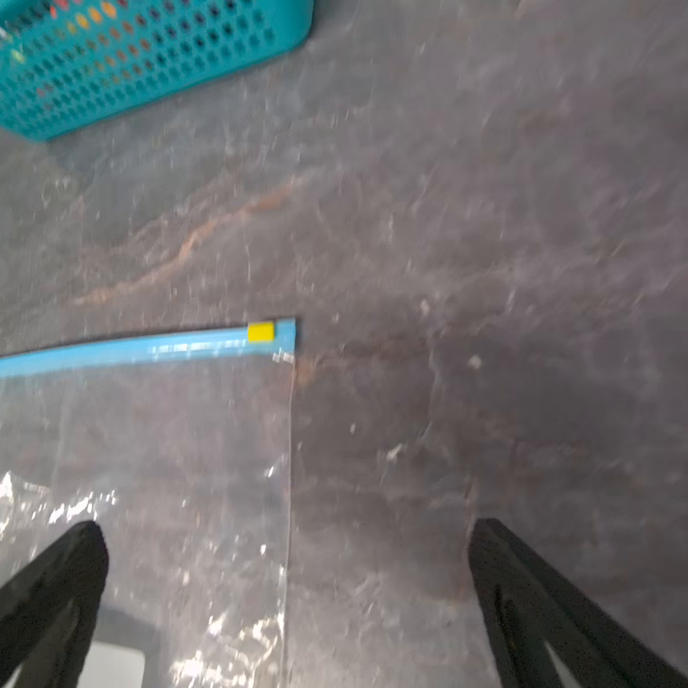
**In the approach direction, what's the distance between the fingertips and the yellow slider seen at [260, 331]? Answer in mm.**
116

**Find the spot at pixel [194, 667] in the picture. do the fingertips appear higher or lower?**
higher

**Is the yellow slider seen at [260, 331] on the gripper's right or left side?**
left

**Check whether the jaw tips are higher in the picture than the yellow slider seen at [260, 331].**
no

